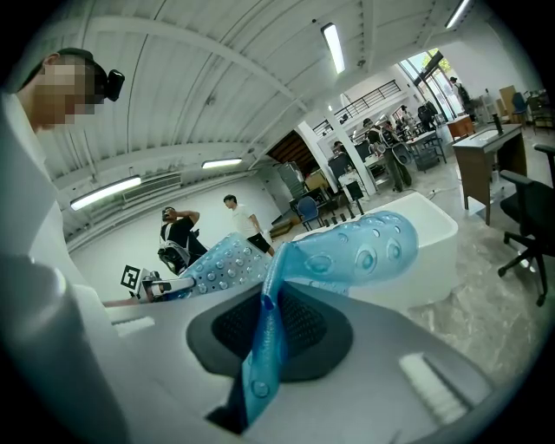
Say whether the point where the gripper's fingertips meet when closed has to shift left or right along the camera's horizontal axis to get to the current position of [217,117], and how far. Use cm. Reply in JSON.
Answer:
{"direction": "left", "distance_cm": 99.2}

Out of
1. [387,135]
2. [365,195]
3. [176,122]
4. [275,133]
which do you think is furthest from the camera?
[275,133]

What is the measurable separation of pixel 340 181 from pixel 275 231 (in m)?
2.576

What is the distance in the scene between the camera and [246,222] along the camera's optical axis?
7.746 feet

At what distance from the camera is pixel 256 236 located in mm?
2392

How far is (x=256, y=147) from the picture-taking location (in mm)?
3690

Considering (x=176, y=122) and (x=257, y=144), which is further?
(x=257, y=144)

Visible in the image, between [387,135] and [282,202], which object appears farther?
[282,202]

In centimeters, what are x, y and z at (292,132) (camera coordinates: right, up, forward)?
(55.2, 268.9, 375.7)

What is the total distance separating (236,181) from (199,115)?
10.322 feet

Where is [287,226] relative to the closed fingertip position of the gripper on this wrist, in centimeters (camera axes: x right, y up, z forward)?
(40.5, -27.1, 417.7)

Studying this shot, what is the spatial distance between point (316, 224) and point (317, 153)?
85.82 inches

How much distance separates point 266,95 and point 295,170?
7.950 feet

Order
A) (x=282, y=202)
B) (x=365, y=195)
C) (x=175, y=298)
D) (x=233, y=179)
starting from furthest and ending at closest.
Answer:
(x=282, y=202) > (x=233, y=179) > (x=365, y=195) > (x=175, y=298)

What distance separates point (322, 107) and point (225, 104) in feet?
7.956

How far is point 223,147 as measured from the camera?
2.639 meters

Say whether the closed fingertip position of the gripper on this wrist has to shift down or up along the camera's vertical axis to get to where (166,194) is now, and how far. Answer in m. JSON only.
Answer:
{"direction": "up", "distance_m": 0.552}

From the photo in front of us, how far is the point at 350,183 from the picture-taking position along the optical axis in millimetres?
2721

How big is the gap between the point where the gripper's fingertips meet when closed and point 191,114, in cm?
240.6

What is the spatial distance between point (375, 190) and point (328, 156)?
240.4 centimetres

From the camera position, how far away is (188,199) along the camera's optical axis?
10.866 ft

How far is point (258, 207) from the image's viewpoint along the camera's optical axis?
5075 mm

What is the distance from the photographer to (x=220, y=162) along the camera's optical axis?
2.764 m

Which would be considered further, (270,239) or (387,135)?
(270,239)

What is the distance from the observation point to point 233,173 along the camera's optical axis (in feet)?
14.163

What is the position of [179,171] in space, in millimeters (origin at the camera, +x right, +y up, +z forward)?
(-2066, 980, 2388)

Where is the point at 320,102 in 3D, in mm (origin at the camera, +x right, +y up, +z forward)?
(1146, 2899, 2634)
